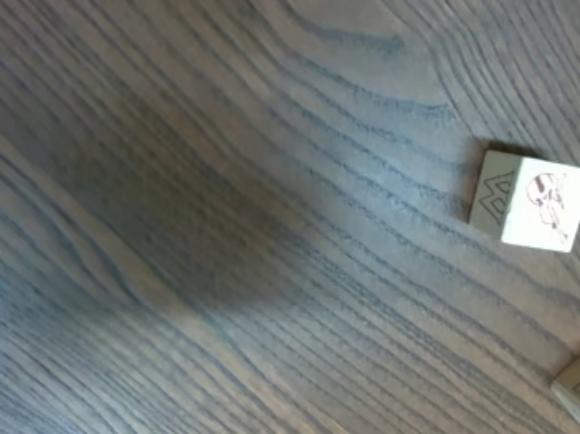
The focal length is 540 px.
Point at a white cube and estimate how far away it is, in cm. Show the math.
Location: (529, 200)
Edge pixels: (521, 244), (539, 160)
Size in the image = √((539 − 521)² + (244 − 160)²) = 86 px
Actual size ≈ 3.0 cm
Distance from the camera = focal length × actual size ÷ size in the image = 540 × 3.0 ÷ 86 = 18.8 cm
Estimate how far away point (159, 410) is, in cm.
21.3
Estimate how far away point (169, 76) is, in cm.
17.6
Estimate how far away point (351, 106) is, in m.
0.19
